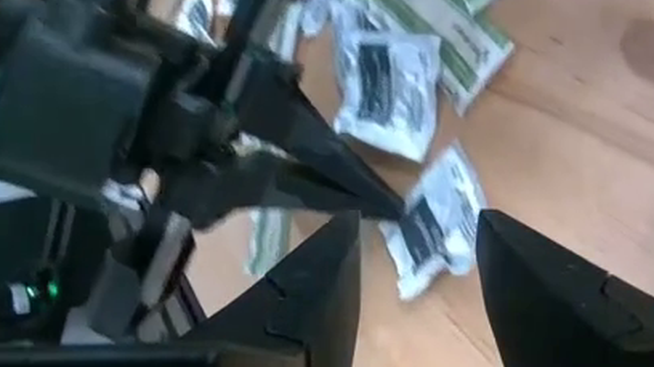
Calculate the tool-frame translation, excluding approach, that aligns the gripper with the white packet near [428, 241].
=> right: 1.0cm, then down: 5.2cm
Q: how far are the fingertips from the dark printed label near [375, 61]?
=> 13.3cm
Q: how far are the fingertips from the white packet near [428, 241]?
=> 9.4cm
